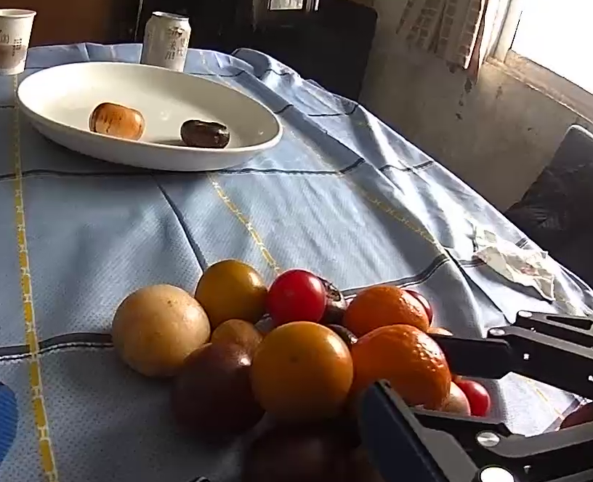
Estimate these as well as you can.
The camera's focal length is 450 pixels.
How big is the depth gap between the surface at (508, 185) and the surface at (205, 471)?
approximately 131.8 centimetres
What's the camera's distance to the surface at (206, 113)?
approximately 48.5 centimetres
The surface at (5, 102) is how far from the camera?
approximately 38.5 centimetres
the depth at the surface at (86, 230)?
approximately 25.7 centimetres
For this image, is the camera closer to the surface at (6, 350) or not, when compared with the surface at (552, 114)?
yes
What is the direct line distance between the surface at (5, 102) and the surface at (552, 114)?
approximately 156.9 centimetres
